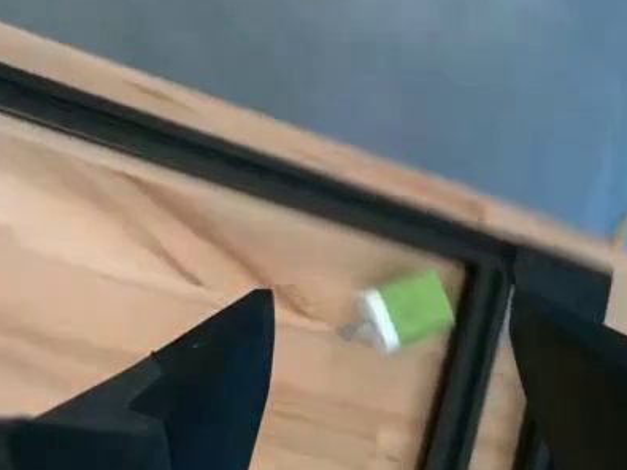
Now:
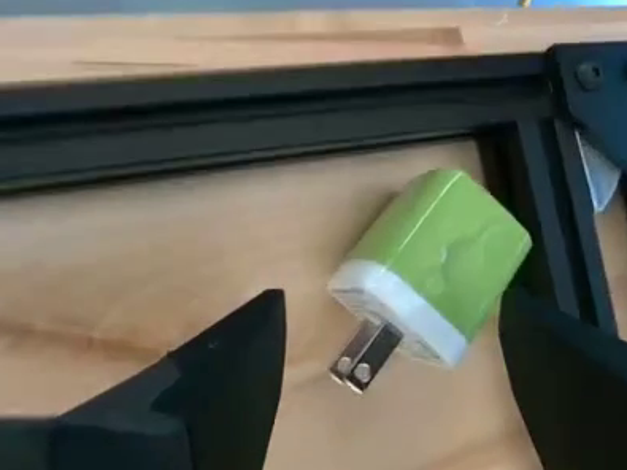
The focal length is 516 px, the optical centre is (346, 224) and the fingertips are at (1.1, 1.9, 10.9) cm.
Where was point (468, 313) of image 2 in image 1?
[407, 328]
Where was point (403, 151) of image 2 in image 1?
[426, 253]
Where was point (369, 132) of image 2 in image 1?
[410, 235]
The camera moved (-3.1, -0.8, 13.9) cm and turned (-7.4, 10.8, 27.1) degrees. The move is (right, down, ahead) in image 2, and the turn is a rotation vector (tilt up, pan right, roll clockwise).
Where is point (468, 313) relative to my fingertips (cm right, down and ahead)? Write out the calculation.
Match in image 1: (407, 328)
Lens distortion: small
Without the rotation = (407, 328) rotated by (7.4, -10.8, -27.1) degrees = (337, 246)
Disparity in x = 337 − 468 = -131 px
Pixels from centre = 337 − 346 = -9 px
Depth = (focal length × move right − pixels from centre × move ahead) / disparity = (516 × (-3.1) − (-9) × 13.9) / (-131) = (-1599.6 − (-125.1)) / (-131) = -1474.5 / (-131) = 11.3 cm
Right of the camera = (x − centre x) × depth / focal length = (468 − 346) × 11.3 / 516 = 2.7 cm
Down from the camera = (y − centre y) × depth / focal length = (313 − 224) × 11.3 / 516 = 1.9 cm
From the fingertips = (right, down, depth) − fingertips = (2.7, 1.9, 11.3) − (1.1, 1.9, 10.9) = (1.6, 0.0, 0.4) cm
Would the fingertips close on that exact spot? yes
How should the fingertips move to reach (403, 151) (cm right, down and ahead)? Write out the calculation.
Match in image 1: (426, 253)
Lens distortion: small
Without the rotation = (426, 253) rotated by (7.4, -10.8, -27.1) degrees = (321, 172)
Disparity in x = 321 − 403 = -82 px
Pixels from centre = 321 − 346 = -25 px
Depth = (focal length × move right − pixels from centre × move ahead) / disparity = (516 × (-3.1) − (-25) × 13.9) / (-82) = (-1599.6 − (-347.5)) / (-82) = -1252.1 / (-82) = 15.3 cm
Right of the camera = (x − centre x) × depth / focal length = (403 − 346) × 15.3 / 516 = 1.7 cm
Down from the camera = (y − centre y) × depth / focal length = (151 − 224) × 15.3 / 516 = -2.2 cm
From the fingertips = (right, down, depth) − fingertips = (1.7, -2.2, 15.3) − (1.1, 1.9, 10.9) = (0.6, -4.1, 4.4) cm
Would the fingertips close on that exact spot? no
